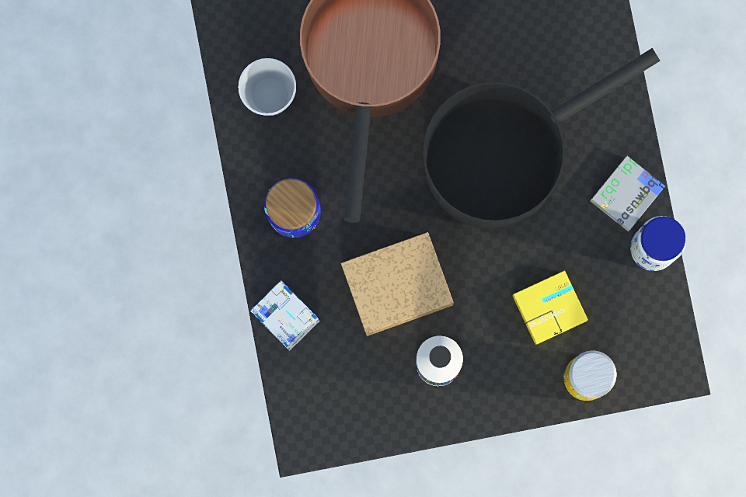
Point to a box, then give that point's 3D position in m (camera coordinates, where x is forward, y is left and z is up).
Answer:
(627,193), at (3.337, -0.367, 0.079)

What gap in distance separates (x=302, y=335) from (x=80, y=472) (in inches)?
41.07

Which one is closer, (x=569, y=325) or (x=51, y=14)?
(x=569, y=325)

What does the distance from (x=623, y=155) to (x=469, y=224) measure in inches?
9.75

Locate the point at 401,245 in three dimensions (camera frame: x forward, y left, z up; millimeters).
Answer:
(3306, -41, 5)

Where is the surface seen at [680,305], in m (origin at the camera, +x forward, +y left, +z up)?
(3.346, -0.445, -0.083)

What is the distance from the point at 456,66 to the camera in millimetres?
3386

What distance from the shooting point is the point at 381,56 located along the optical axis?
3.39 m

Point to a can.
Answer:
(590, 375)

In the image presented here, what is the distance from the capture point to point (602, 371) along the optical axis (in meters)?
3.22

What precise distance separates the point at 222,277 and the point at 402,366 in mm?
976

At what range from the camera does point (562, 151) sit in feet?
10.68

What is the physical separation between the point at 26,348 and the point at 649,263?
1433 mm

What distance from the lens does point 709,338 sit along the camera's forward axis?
423.3cm

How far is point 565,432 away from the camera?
13.845 ft

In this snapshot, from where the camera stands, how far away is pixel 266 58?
331.2cm

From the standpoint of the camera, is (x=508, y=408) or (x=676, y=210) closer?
(x=508, y=408)

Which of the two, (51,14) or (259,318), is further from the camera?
(51,14)

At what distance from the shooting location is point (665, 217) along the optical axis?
3218 millimetres
